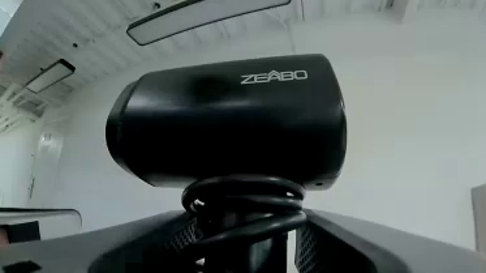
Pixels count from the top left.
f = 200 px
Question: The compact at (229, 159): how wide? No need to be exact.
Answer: not found

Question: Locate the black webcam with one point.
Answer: (227, 123)

